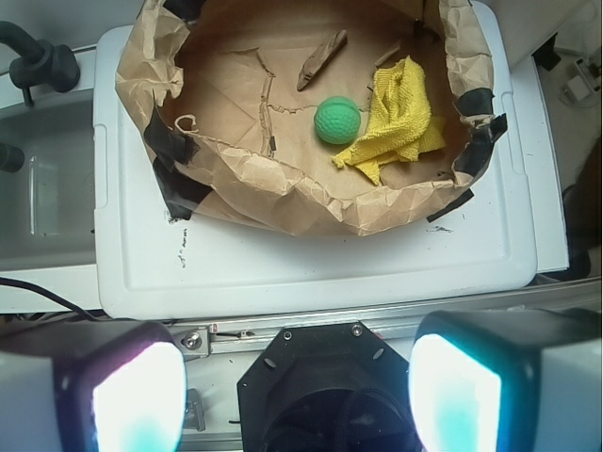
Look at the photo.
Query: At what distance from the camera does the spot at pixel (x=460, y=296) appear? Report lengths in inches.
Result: 12.3 inches.
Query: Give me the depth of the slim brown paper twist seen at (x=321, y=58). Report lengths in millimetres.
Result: 302 millimetres.
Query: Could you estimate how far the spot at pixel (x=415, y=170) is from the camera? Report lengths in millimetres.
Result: 296 millimetres.
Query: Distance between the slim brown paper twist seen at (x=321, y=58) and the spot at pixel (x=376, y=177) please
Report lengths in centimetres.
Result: 13.0 centimetres.
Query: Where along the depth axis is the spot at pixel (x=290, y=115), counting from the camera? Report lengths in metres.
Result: 0.306 metres.
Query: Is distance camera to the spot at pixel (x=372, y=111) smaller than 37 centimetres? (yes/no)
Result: Yes.
